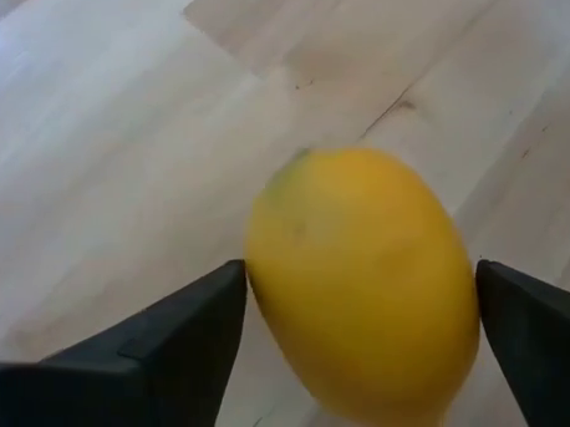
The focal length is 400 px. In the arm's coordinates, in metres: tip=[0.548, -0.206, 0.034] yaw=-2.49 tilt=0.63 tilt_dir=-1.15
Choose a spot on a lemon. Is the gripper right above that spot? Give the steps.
Lemon: at (360, 278)
Going straight down, the gripper lands at: (363, 276)
Error right in the picture ≈ -0.005 m
Error up in the picture ≈ -0.002 m
Picture right, in the arm's axes = (cos(yaw), sin(yaw)) = (cos(-2.49), sin(-2.49)) = (-0.795, -0.606)
Picture up, in the arm's axes = (-sin(yaw), cos(yaw)) = (0.606, -0.795)
Move = error right × picture right + error up × picture up = -0.005 × (-0.795, -0.606) + (-0.002) × (0.606, -0.795) = (0.003, 0.005) m
Target = tip + move = (0.548, -0.206) + (0.003, 0.005) = (0.551, -0.201) m
Distance to move = √(0.003² + 0.005²) = 0.006 m
Lined up (within 0.02 m)? 0.006 < 0.02, so yes
